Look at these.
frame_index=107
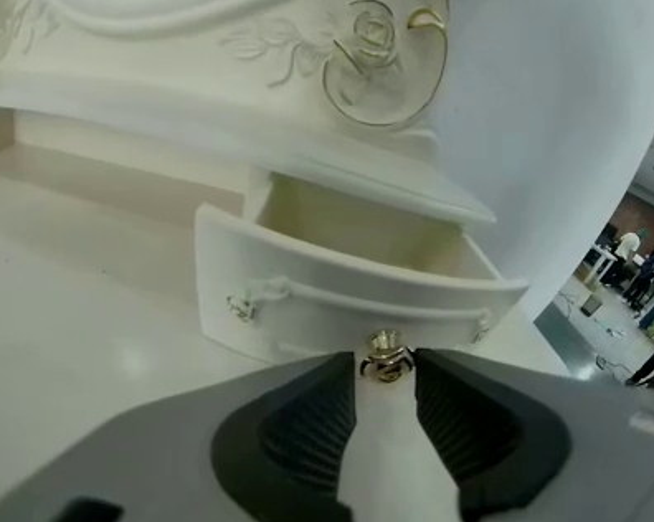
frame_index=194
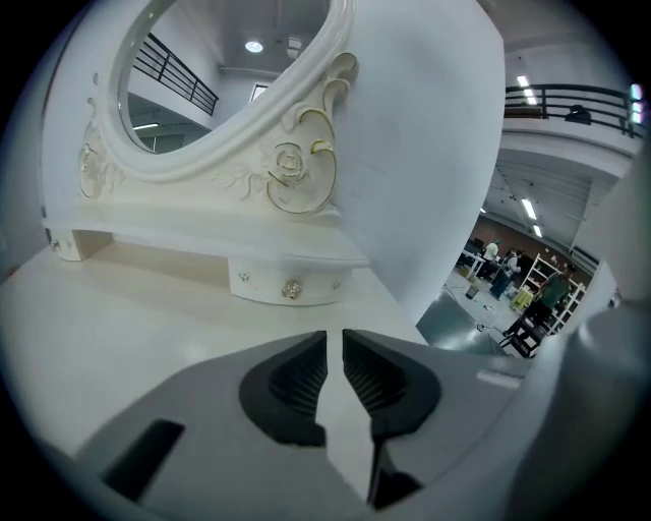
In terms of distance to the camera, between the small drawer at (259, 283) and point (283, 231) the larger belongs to point (283, 231).
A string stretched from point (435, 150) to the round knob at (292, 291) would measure 47.8 centimeters.
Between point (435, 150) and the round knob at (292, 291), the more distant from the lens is point (435, 150).
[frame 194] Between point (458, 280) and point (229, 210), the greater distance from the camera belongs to point (458, 280).
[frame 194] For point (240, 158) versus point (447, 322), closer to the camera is point (240, 158).
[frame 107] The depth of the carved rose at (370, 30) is 16.3 centimeters.
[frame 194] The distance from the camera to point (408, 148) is 29.2 centimeters.
